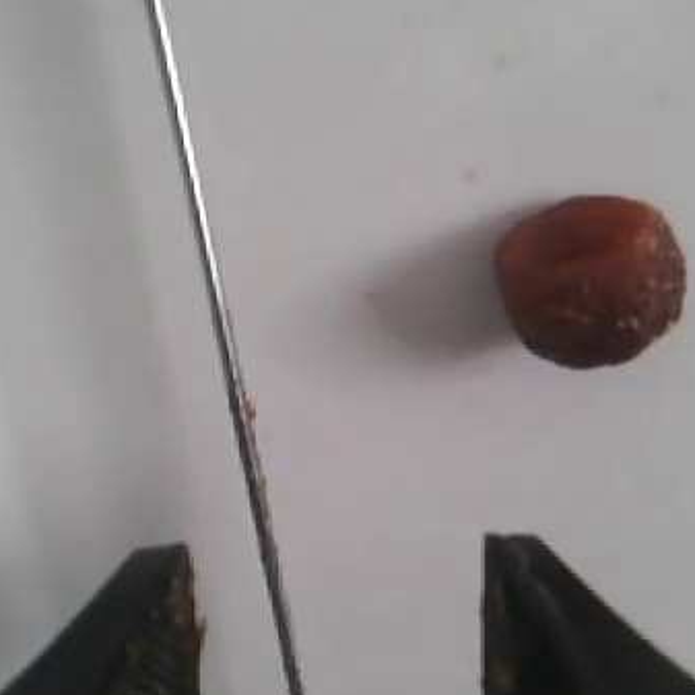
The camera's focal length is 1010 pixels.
sideways move needed to align with the metal skewer, in centimeters?
=> Left by 1.5cm.
find the forward offset of the metal skewer from the fingertips along the approach axis
[1] 4.1cm
[2] 1.2cm
[3] 0.6cm
[4] 2.2cm
=> [1]
I'm the arm. In my wrist camera, how far is the metal skewer above or below where I'm pointing, in centimeters?
=> Up by 1.3cm.
